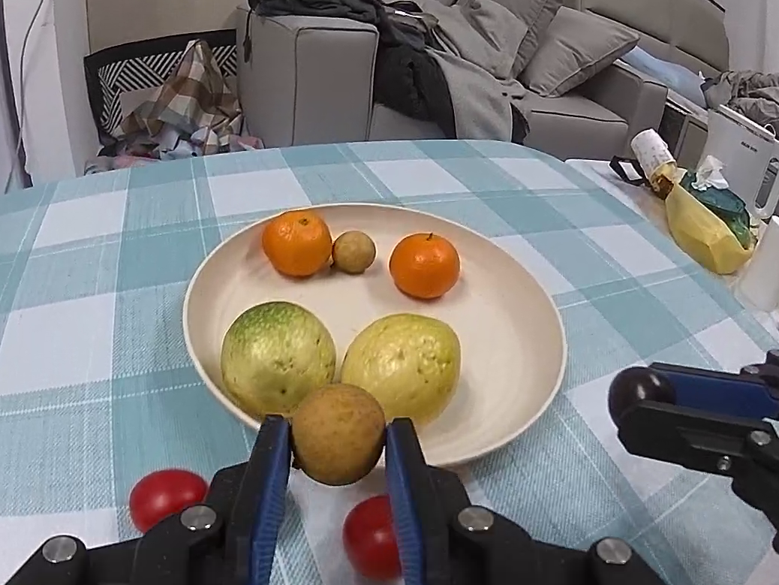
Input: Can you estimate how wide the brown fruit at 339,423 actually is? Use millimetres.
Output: ~24 mm
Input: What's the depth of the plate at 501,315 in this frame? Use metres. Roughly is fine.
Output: ~0.26 m
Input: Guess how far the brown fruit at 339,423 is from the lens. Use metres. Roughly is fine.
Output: ~0.11 m
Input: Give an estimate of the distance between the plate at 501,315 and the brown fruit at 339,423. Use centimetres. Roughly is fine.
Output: ~18 cm
